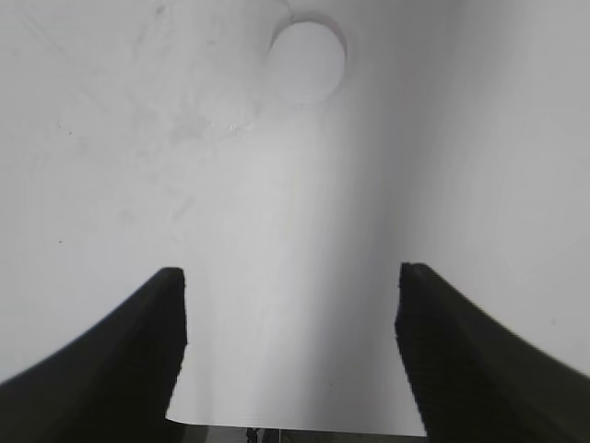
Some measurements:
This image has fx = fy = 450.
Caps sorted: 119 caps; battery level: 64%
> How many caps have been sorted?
119 caps have been sorted.
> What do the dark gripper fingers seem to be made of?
Black plastic or rubber
> What's the depth to the spot at column 274, row 209 (m)?
approx. 0.262 m
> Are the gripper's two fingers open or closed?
The gripper's two fingers are open, with a wide gap between them.
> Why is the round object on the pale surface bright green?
The round object isn't green; it is white or pale grey.
> From the camera, how far is the spot at column 457, row 378 (m)?
approx. 0.084 m
> Hey, which is nearer the camera, the spot at column 203, row 221 or the cap at column 308, row 63?
the cap at column 308, row 63
